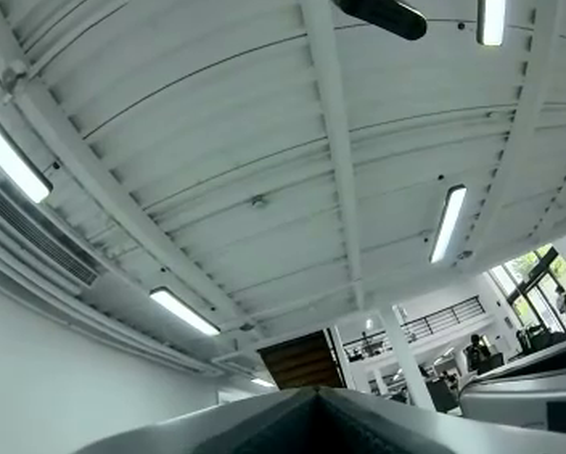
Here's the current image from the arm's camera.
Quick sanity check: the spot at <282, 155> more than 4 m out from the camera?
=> No
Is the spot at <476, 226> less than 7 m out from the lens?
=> Yes
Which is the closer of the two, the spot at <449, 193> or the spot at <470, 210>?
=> The spot at <449, 193>
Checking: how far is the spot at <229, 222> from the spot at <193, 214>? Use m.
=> 0.32 m
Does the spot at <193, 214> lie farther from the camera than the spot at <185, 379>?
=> No
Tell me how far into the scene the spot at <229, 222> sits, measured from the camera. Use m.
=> 2.24 m
